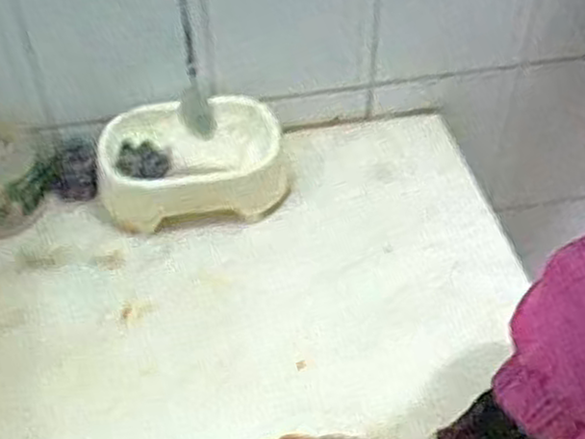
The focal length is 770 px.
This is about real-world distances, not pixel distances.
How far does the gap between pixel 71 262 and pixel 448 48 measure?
39.5 centimetres

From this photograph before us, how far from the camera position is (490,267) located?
2.060 ft

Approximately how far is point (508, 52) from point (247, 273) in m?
0.334

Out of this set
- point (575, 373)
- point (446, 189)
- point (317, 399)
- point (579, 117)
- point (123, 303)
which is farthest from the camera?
point (579, 117)

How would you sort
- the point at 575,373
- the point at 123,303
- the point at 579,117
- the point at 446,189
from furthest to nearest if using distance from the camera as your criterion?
the point at 579,117
the point at 446,189
the point at 123,303
the point at 575,373

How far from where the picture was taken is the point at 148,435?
1.724 ft

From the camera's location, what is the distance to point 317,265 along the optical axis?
2.083 feet

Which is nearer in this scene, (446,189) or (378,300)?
(378,300)

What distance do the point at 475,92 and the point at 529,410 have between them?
413 mm

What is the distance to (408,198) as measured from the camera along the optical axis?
688mm

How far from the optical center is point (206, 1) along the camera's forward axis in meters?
0.687

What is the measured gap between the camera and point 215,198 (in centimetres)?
64.5

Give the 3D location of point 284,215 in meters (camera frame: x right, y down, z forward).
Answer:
(-0.007, -0.003, 0.667)

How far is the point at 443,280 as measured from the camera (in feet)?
2.050

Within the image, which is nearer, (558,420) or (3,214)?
(558,420)

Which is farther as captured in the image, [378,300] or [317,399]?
[378,300]

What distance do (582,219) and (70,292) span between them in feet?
1.997

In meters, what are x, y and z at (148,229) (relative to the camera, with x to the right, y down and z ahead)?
(-0.124, 0.008, 0.654)

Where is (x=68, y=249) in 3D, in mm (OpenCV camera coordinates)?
(-190, 25, 646)

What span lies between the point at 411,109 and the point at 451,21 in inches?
3.74

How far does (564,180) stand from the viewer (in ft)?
2.880

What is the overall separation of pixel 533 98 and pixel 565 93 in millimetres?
36

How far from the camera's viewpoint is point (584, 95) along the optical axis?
0.804 m
